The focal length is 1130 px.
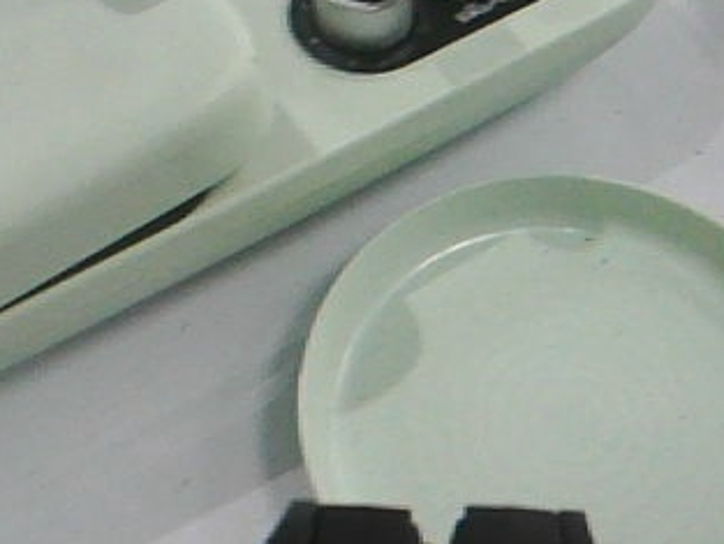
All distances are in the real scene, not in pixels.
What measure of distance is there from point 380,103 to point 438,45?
33 mm

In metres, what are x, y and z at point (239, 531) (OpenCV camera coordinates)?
(-0.039, 0.084, 0.365)

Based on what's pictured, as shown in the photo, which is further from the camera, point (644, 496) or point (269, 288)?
point (269, 288)

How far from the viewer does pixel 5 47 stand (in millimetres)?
327

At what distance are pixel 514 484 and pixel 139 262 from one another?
140 mm

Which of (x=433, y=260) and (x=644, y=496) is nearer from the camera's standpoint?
(x=644, y=496)

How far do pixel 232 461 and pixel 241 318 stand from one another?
0.05 m

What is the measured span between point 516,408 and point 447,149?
0.374 feet

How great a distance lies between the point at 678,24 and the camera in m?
0.48

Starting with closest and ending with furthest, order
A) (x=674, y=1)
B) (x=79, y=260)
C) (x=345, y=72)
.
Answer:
(x=79, y=260) < (x=345, y=72) < (x=674, y=1)

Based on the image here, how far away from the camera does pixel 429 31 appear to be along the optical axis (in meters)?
0.40

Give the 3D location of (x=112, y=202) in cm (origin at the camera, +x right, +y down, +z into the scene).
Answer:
(-7.0, -1.9, 32.5)

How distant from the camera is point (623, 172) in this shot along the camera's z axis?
1.454 feet

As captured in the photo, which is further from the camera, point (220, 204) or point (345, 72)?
point (345, 72)

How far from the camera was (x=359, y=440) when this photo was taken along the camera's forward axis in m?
0.38

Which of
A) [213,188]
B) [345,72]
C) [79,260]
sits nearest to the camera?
[79,260]

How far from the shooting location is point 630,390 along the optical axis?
388 mm

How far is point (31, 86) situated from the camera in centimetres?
32.2

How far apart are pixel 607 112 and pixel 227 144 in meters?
0.18

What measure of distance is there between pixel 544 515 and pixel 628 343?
0.30 metres

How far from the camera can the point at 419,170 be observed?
17.28 inches

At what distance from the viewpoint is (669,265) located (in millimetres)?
413

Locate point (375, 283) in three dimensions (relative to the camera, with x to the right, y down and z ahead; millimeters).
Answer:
(5, 4, 399)
